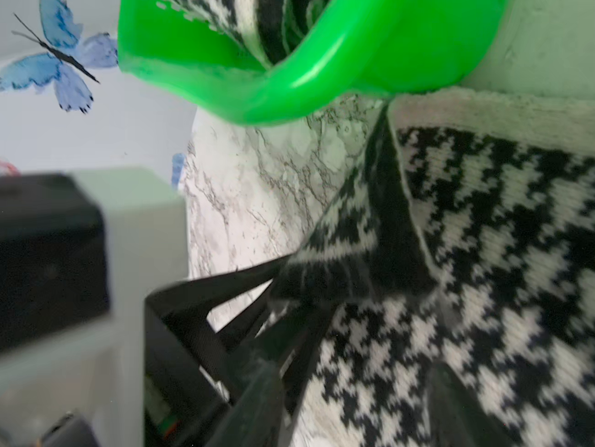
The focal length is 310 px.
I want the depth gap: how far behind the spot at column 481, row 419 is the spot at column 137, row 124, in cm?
About 42.2 centimeters.

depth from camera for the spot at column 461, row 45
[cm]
About 10.7 centimeters.

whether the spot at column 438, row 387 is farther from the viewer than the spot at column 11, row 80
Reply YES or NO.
NO.

